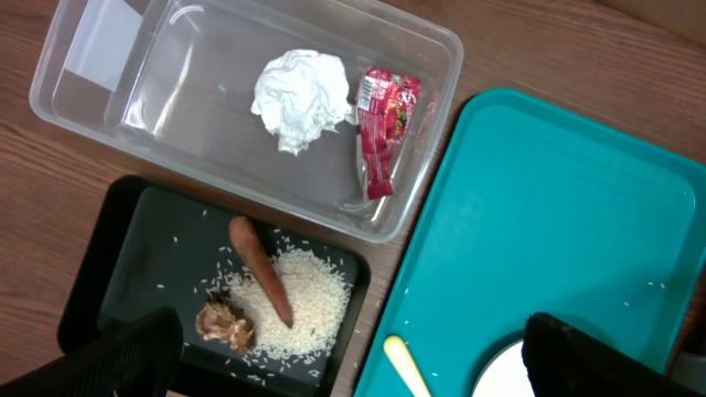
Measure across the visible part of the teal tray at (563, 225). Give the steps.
Actual size ≈ 30.4 cm
Opposite edges: (413, 235), (676, 332)
Apparent size = √((676 - 413)² + (332 - 235)²) = 280 px
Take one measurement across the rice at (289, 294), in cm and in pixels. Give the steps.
Actual size ≈ 11.2 cm
Opposite edges: (274, 258), (314, 354)
Apparent size = √((314 - 274)² + (354 - 258)²) = 104 px
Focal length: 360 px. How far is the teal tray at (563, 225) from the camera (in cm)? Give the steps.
Distance = focal length × actual size / apparent size = 360 × 30.4 / 280 = 39.1 cm
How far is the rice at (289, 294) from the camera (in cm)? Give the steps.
Distance = focal length × actual size / apparent size = 360 × 11.2 / 104 = 38.8 cm
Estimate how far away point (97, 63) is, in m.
0.328
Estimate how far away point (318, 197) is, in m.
0.387
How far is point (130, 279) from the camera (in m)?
0.381
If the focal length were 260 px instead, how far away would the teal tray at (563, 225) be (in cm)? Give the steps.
Distance = focal length × actual size / apparent size = 260 × 30.4 / 280 = 28.2 cm
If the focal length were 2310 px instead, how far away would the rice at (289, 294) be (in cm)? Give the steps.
Distance = focal length × actual size / apparent size = 2310 × 11.2 / 104 = 248.8 cm
